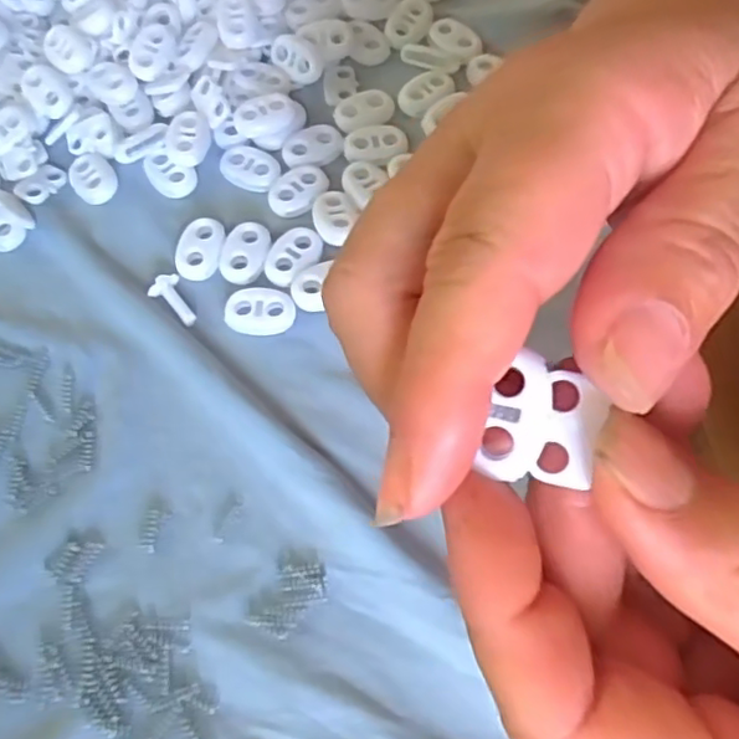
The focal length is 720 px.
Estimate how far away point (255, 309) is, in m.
0.226
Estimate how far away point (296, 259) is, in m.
0.231
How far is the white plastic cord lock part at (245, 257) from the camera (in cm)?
23.5
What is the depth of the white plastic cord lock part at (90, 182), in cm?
25.4
